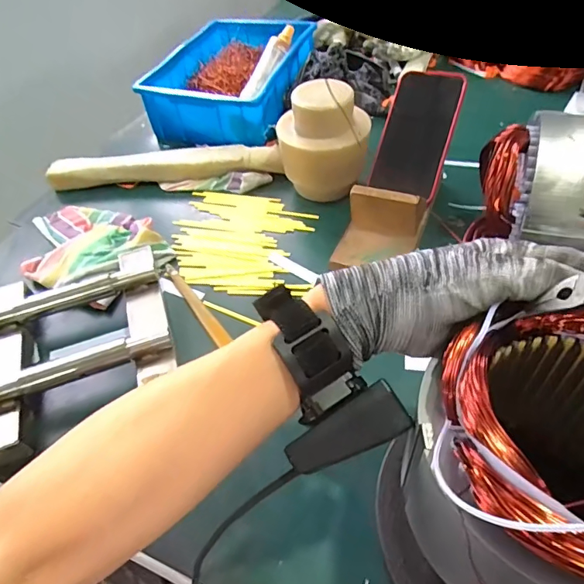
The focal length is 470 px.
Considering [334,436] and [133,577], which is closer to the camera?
[334,436]

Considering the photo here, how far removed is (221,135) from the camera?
689mm

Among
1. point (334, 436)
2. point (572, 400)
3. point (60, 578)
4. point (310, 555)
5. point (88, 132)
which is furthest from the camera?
point (88, 132)

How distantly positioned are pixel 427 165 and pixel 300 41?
0.37m

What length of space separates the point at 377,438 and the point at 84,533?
0.15 m

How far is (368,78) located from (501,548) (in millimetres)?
715

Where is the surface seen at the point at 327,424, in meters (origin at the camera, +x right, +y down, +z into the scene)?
(0.020, 0.074, 0.261)

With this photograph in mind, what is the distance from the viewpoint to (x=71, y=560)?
208 mm

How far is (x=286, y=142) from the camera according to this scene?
56.8 centimetres

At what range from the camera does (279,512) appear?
363 millimetres

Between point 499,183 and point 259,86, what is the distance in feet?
1.33

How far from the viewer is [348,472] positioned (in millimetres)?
376

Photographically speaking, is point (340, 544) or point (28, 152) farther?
point (28, 152)

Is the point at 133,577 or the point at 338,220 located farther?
the point at 133,577

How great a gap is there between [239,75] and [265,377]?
634mm

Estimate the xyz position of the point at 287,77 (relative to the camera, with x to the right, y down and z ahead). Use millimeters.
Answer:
(-7, -334, 729)

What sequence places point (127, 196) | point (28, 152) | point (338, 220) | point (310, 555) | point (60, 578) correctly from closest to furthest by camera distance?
point (60, 578) → point (310, 555) → point (338, 220) → point (127, 196) → point (28, 152)

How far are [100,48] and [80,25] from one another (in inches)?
3.93

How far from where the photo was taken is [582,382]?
286 millimetres

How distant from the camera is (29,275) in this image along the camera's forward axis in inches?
21.35

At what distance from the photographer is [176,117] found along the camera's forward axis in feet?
2.27

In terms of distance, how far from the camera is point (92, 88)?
4.952 feet

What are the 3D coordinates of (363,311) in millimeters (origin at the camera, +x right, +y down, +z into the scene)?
(40, 11, 260)
